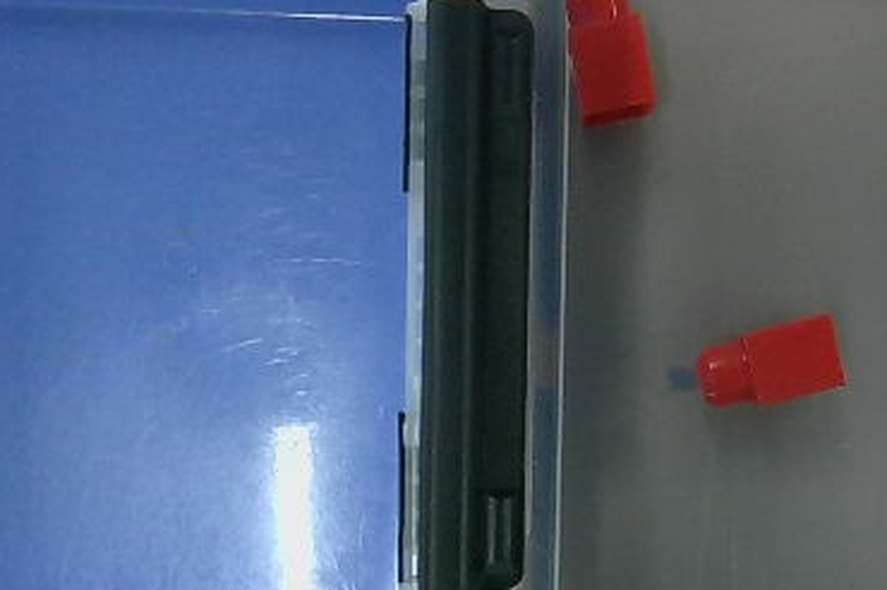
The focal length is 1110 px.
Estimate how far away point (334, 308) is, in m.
0.51
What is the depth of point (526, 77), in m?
0.34
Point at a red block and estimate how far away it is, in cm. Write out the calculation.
Pixel: (787, 360)
Opposite edges: (702, 383), (837, 349)
Size in the image = √((837 − 702)² + (383 − 349)²) = 139 px
Real size ≈ 5.8 cm
Depth = focal length × real size / size in the image = 1110 × 5.8 / 139 = 46.3 cm
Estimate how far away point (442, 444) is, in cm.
33.6
